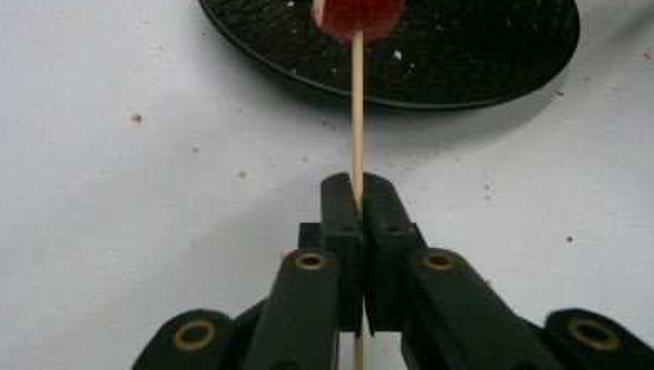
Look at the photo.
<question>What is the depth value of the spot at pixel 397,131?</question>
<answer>0.169 metres</answer>
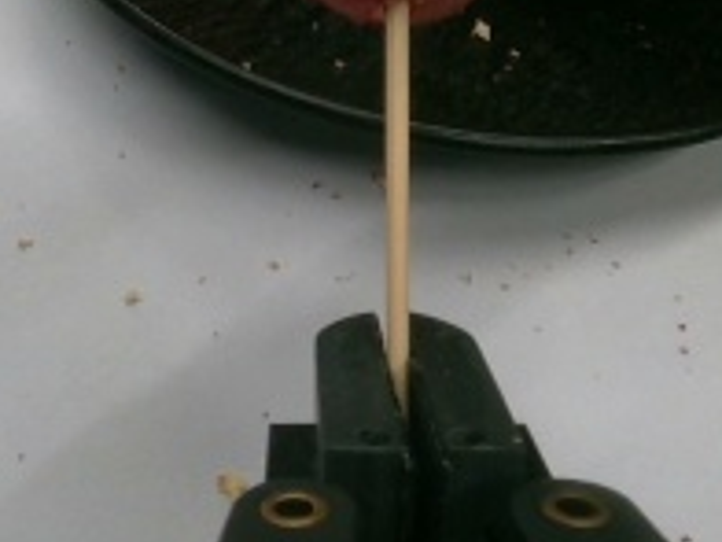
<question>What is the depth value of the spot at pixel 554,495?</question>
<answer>0.071 metres</answer>
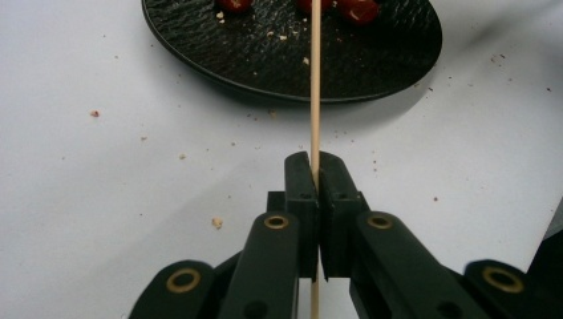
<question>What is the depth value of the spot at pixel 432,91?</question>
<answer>0.200 metres</answer>
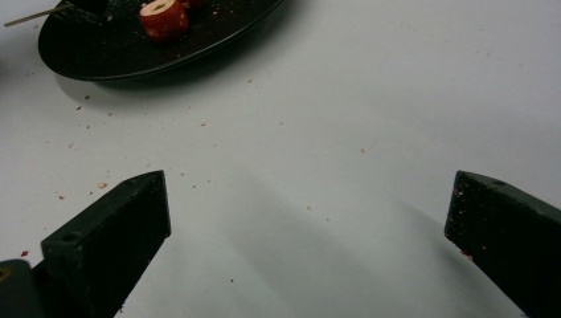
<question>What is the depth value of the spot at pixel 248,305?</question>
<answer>0.104 metres</answer>
